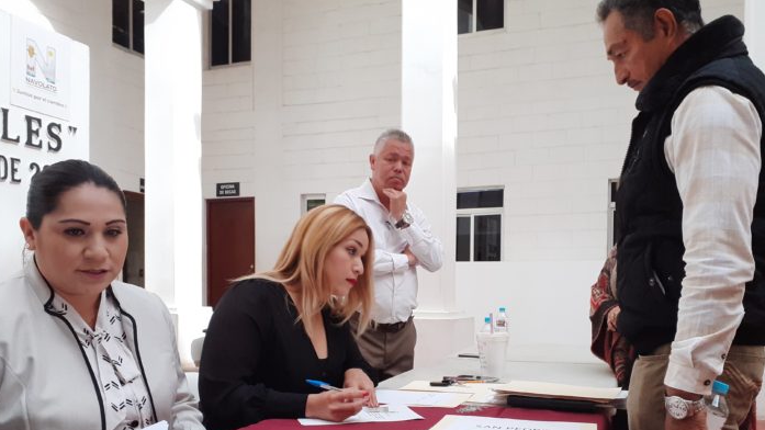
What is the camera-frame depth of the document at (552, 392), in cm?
174.5
